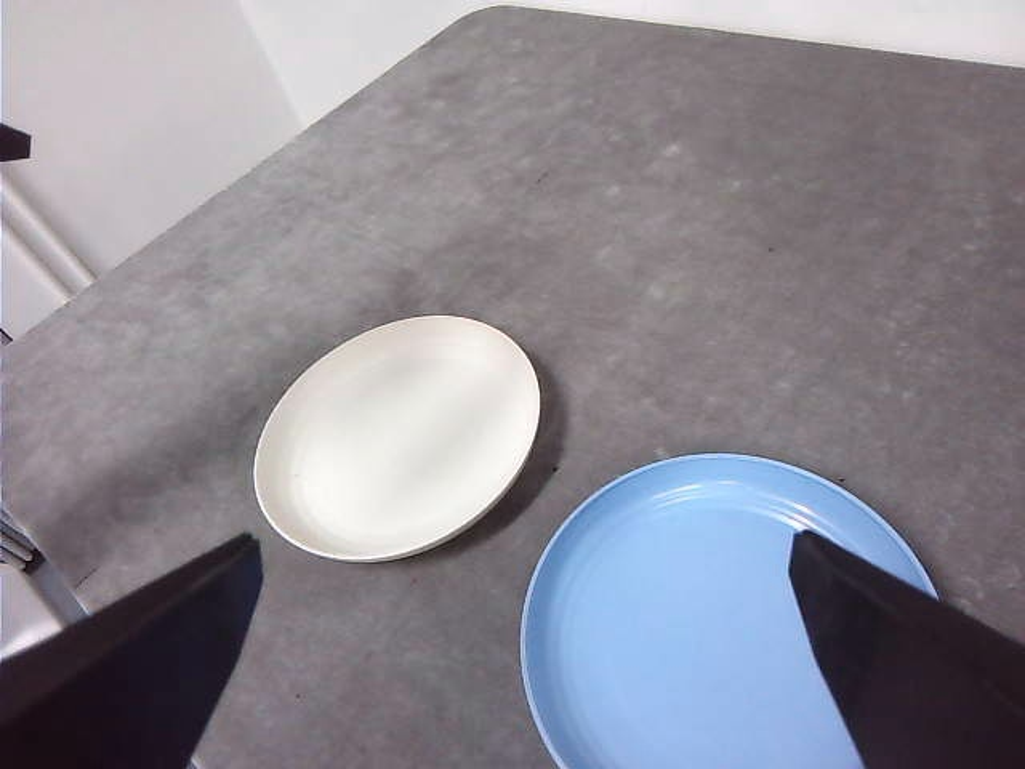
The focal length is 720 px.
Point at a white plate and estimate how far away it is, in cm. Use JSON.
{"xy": [401, 436], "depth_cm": 49.9}
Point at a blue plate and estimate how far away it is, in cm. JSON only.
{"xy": [667, 652], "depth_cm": 36.7}
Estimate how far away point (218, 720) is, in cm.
40.6
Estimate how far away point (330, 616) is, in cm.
43.1
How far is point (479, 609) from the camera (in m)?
0.409
